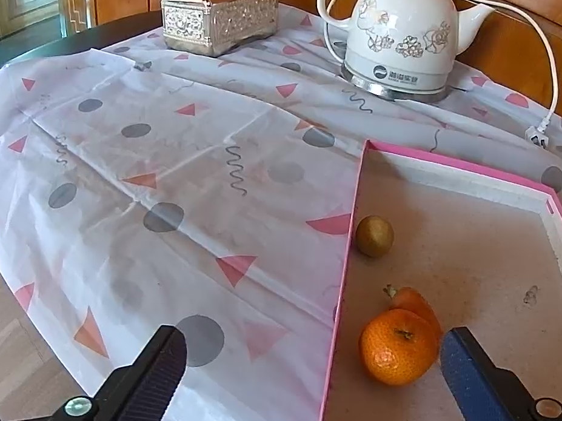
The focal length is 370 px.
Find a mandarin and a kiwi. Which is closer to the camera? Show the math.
Mandarin: at (398, 348), depth ~ 16.3 cm
Kiwi: at (373, 235), depth ~ 23.3 cm
Compare the depths: 16.3 < 23.3
Answer: mandarin
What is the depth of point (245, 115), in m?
0.367
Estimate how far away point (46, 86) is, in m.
0.399
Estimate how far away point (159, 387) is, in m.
0.088
